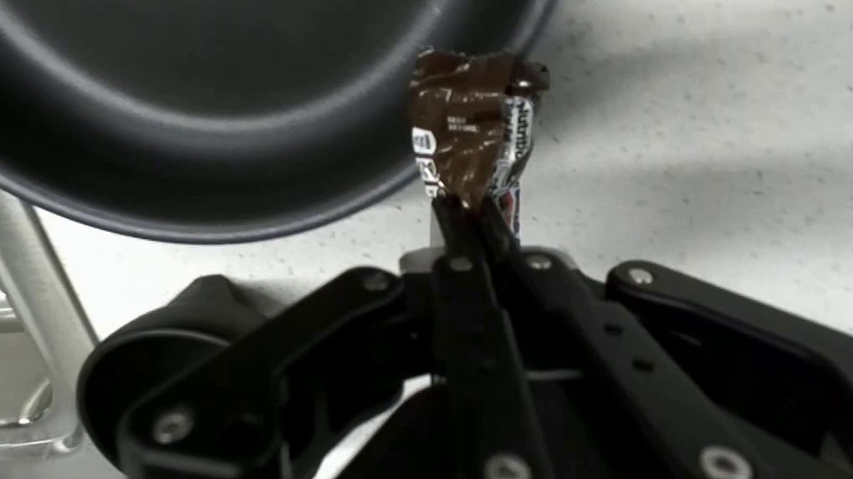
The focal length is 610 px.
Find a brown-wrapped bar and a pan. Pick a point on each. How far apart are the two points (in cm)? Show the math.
Brown-wrapped bar: pixel (467, 112), depth ≈ 15.2 cm
Pan: pixel (173, 29), depth ≈ 26.0 cm
Gap in the image plane ≈ 11.5 cm
Depth gap = 26.0 - 15.2 = 10.8 cm
Straight-line distance = sqrt(gap in the image plane^2 + depth gap^2) = sqrt(11.5^2 + 10.8^2) = 15.8 cm
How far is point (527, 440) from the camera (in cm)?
7.3
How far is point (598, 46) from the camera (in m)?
0.245
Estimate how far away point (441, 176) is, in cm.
15.8
